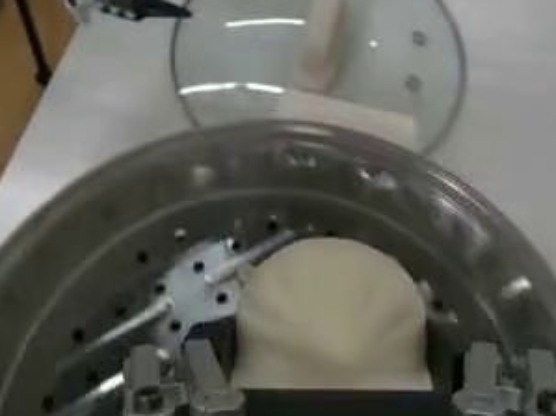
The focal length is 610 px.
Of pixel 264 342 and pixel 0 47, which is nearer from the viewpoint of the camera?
pixel 264 342

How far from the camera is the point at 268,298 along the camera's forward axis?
230mm

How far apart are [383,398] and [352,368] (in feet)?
0.200

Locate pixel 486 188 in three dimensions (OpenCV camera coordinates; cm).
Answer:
(18.7, -1.8, 53.7)

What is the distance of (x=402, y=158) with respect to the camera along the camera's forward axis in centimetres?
30.0

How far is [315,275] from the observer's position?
0.230m

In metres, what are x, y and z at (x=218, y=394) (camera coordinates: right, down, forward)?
(-0.015, 0.046, 0.153)

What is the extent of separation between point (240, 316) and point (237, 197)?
14.2cm

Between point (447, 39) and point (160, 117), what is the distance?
28.4 cm

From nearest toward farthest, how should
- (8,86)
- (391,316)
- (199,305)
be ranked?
1. (391,316)
2. (199,305)
3. (8,86)

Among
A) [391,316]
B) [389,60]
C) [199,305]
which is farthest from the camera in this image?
[389,60]

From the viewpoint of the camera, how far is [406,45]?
58.3 centimetres

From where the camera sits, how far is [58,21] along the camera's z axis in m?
1.503

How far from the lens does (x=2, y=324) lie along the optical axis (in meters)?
0.299

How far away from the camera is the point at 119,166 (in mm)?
296

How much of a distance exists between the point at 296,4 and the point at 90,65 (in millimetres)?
211

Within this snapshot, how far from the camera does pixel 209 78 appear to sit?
57.2 cm

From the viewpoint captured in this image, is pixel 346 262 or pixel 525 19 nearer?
pixel 346 262

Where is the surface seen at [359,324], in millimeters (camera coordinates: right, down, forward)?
(30, 43, 225)

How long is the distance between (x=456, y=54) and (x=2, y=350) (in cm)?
46.3

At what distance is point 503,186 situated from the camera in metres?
0.539

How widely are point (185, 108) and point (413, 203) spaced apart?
29.6cm
